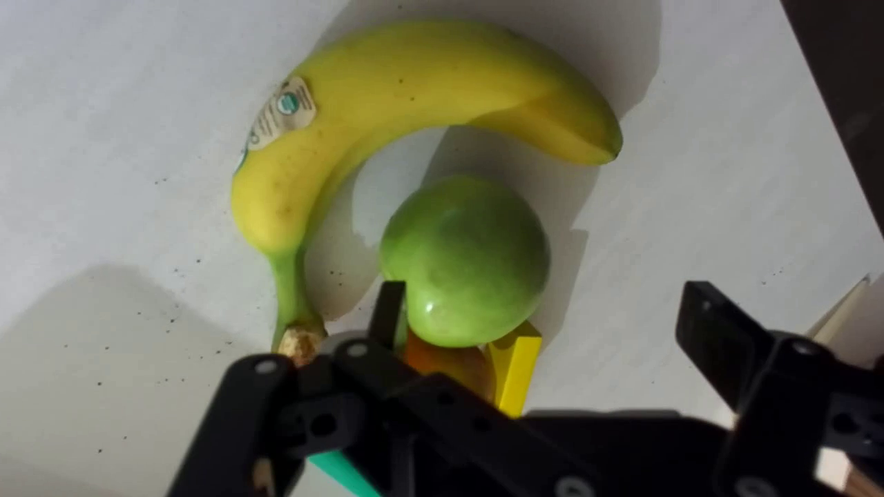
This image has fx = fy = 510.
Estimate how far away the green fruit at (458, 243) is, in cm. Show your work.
Actual size ≈ 6.9 cm
Edges: (426, 186), (508, 332)
Size in pixels = √((508 − 426)² + (332 − 186)²) = 167 px
Distance from the camera = focal length × actual size / size in pixels = 510 × 6.9 / 167 = 21.1 cm
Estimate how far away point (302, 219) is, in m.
0.20
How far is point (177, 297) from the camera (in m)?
0.22
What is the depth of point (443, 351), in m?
0.22
